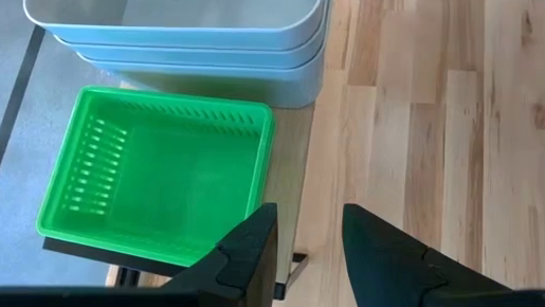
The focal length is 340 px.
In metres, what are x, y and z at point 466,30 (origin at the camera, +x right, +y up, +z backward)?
(0.261, 0.166, -0.452)

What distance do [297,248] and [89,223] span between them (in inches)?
9.18

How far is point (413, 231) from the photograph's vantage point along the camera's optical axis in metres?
0.395

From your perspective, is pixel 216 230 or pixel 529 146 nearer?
pixel 216 230

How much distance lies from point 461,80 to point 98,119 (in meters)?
0.419

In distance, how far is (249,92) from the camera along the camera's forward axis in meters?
0.276

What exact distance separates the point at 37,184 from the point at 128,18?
1.473 metres

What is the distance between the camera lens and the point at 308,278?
404 mm

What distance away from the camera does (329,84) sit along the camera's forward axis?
469mm

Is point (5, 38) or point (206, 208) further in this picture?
point (5, 38)

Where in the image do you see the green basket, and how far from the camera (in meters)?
(156, 174), 0.308 meters

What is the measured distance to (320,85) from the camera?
0.294 metres

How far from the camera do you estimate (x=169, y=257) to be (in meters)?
0.227

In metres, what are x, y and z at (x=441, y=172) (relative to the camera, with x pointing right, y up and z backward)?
(0.206, -0.023, -0.407)

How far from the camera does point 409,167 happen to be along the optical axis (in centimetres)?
41.7

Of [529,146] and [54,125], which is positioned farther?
[54,125]

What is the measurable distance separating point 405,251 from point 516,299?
34mm

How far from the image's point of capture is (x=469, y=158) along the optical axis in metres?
0.405
